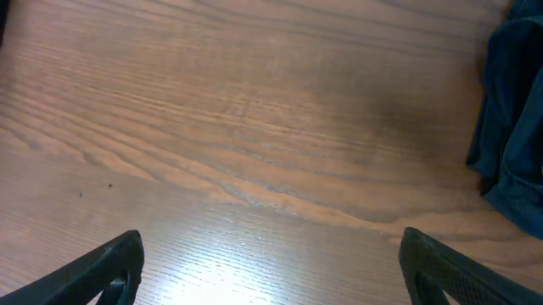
* **distance from fingertips to the navy garment at [517, 127] (mm):** 256
